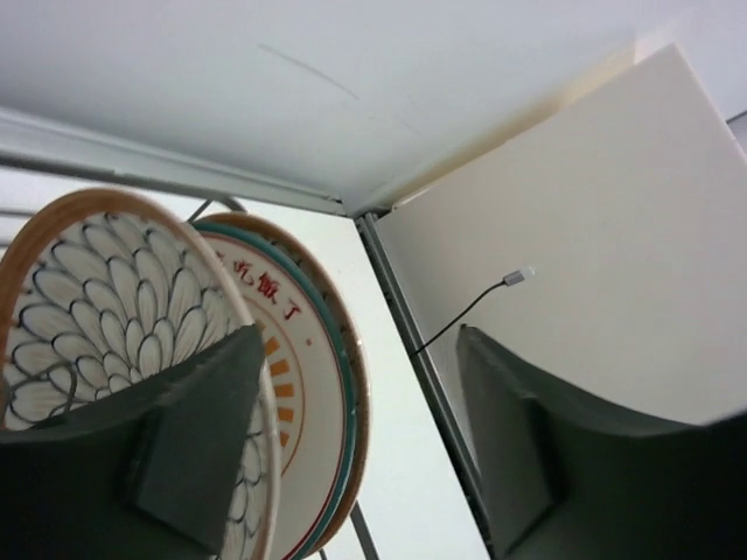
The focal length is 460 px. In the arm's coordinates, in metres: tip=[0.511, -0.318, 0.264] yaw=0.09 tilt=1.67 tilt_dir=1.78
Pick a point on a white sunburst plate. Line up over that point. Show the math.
White sunburst plate: at (292, 362)
Going straight down, the gripper lands at: (15, 525)
Gap right in the picture ≈ 0.037 m
Gap up in the picture ≈ 0.051 m
Picture right, in the arm's axes = (cos(yaw), sin(yaw)) = (cos(0.09), sin(0.09)) = (0.996, 0.090)
Picture up, in the arm's axes = (-sin(yaw), cos(yaw)) = (-0.090, 0.996)
Move = gap right × picture right + gap up × picture up = 0.037 × (0.996, 0.090) + 0.051 × (-0.090, 0.996) = (0.032, 0.054) m
New position = tip + move = (0.511, -0.318) + (0.032, 0.054) = (0.543, -0.264) m
Distance to move = √(0.032² + 0.054²) = 0.063 m
Lined up already (within 0.02 m)? 0.063 ≥ 0.02, so no
